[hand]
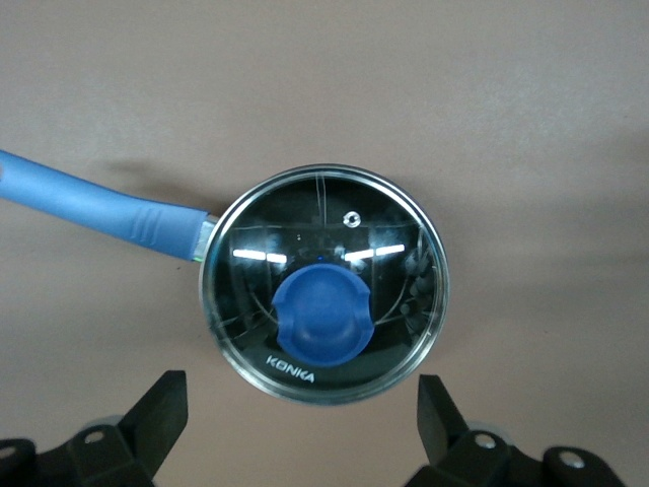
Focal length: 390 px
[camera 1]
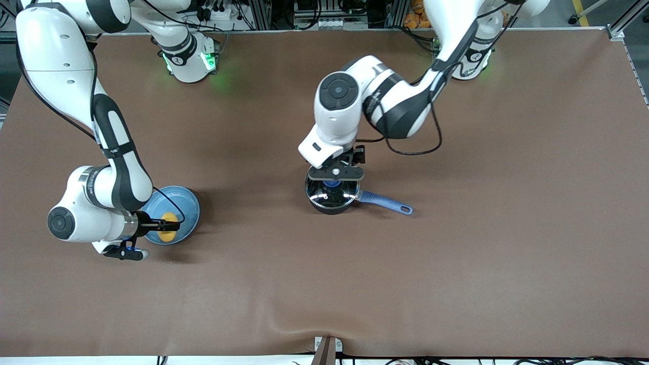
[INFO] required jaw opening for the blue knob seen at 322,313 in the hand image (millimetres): 55
